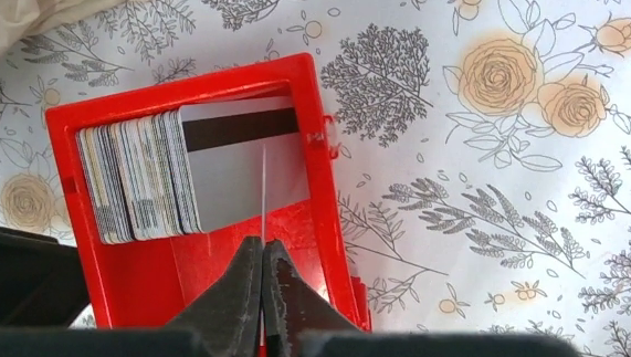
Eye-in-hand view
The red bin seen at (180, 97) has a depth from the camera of 0.19 m.
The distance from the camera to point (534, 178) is 0.26 m.
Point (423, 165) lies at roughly 0.27 m from the camera.
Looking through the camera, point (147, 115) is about 0.20 m away.
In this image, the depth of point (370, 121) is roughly 0.27 m.
